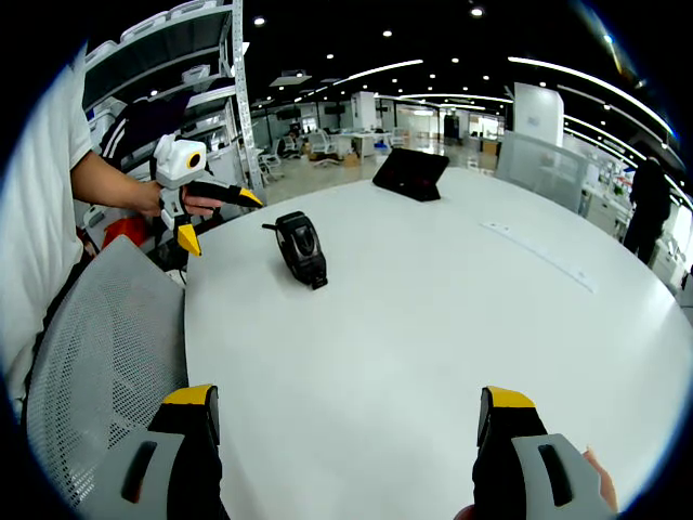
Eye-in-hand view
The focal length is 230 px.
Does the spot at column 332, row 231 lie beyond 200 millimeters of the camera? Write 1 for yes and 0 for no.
1
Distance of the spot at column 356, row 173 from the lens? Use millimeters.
About 3437 millimeters from the camera.
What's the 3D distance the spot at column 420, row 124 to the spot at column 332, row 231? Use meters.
approx 6.072 meters
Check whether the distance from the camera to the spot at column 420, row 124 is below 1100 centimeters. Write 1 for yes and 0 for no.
1
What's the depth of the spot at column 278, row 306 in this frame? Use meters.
The spot at column 278, row 306 sits about 0.280 meters away.
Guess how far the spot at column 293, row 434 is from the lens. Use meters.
Around 0.154 meters.
